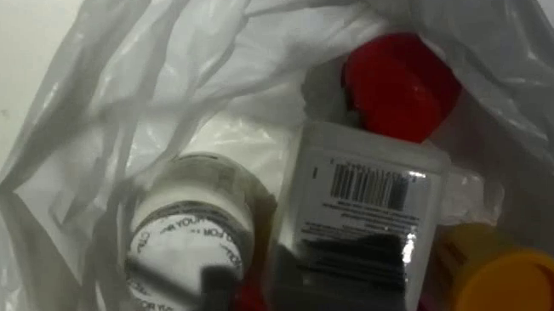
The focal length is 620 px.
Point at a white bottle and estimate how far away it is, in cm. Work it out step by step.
Position in the image: (360, 200)
Opposite edges: (268, 258), (420, 293)
Size in pixels = √((420 - 268)² + (293 - 258)²) = 156 px
Actual size ≈ 5.1 cm
Depth = focal length × actual size / size in pixels = 620 × 5.1 / 156 = 20.3 cm
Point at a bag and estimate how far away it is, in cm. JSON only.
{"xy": [216, 35], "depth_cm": 23.2}
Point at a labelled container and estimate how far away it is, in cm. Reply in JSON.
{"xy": [507, 287], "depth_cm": 25.7}
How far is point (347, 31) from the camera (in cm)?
24.0
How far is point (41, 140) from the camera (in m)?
0.215
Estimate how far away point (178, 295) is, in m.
0.214
